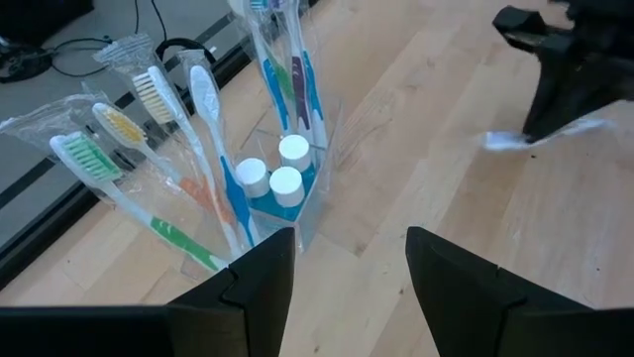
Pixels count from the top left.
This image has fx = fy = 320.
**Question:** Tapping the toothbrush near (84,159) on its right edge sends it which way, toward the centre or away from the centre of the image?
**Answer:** away from the centre

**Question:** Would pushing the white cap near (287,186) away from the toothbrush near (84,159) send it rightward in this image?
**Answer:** yes

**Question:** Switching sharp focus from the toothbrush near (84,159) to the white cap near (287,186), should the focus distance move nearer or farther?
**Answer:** farther

